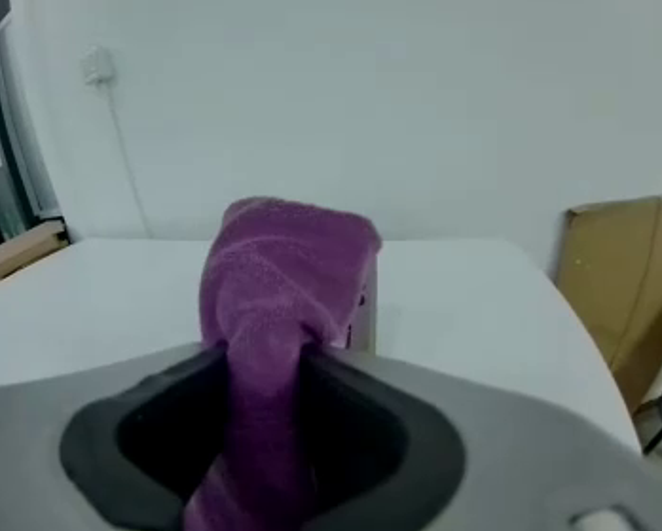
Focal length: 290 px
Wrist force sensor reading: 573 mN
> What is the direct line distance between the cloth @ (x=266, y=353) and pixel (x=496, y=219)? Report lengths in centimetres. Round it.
66
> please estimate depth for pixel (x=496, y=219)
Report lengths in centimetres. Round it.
62
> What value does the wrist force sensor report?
The wrist force sensor reports 573 mN.
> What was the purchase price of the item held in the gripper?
The photo cannot show that.
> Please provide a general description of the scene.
A gripper with dark fingertips is holding a purple cloth in front of a white table. A pale object is partly hidden behind the cloth, and a plain white wall with a fixture and a cable stands in the background. A brown cardboard object is visible on the right.
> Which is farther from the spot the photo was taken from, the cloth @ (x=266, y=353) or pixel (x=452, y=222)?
pixel (x=452, y=222)
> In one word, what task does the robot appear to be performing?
Grasping
